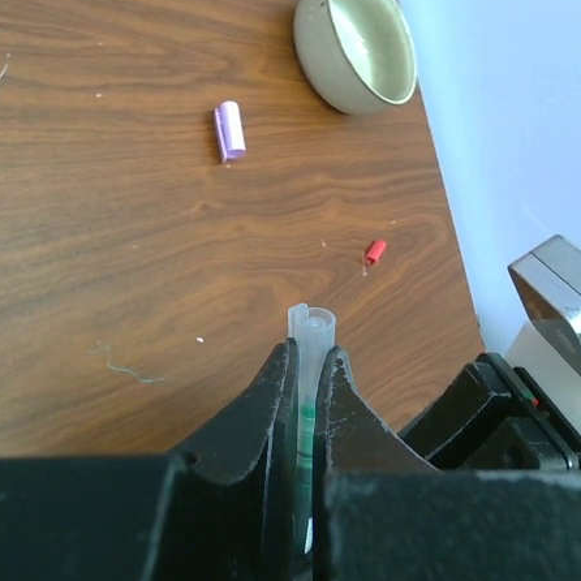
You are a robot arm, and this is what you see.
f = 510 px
[request] how far forward must the claw go to be level with the lilac cap seen at (228, 116)
Answer in mm. Return JSON.
[reply] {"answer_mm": 267}
[request] Would the tool's pointing direction hit within 48 millimetres of the lilac cap seen at (228, 116)? Return JSON.
[reply] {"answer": false}
